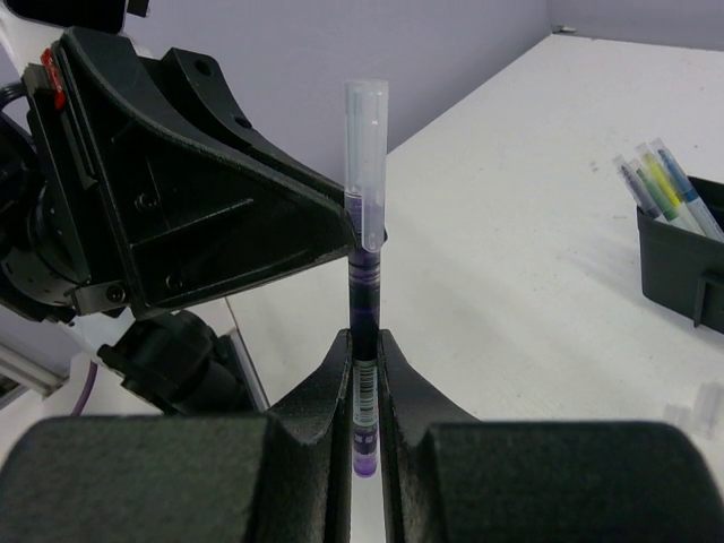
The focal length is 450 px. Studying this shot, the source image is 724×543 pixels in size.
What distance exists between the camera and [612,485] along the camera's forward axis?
1.21 inches

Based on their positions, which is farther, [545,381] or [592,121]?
[592,121]

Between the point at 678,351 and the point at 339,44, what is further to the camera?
the point at 339,44

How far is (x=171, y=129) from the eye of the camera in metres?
0.138

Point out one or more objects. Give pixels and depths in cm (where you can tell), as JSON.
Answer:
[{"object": "purple pen", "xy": [364, 226], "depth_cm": 12.3}, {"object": "clear cap", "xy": [368, 126]}]

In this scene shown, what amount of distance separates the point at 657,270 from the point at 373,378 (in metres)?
0.315

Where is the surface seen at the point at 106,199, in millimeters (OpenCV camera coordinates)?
(-88, -26, 148)

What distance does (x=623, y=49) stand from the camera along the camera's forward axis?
0.644m

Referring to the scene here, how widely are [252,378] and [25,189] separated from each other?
1.167ft

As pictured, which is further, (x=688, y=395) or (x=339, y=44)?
(x=339, y=44)

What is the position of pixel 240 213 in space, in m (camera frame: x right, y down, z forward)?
(-0.041, -0.020, 0.138)

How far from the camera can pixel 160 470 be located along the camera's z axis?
0.104ft

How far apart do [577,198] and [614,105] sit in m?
0.177

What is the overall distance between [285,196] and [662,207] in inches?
12.19

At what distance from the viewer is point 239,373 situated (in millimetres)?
521

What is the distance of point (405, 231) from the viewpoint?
582 millimetres

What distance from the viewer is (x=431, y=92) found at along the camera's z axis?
2.484ft

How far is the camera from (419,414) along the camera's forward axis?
0.258 feet
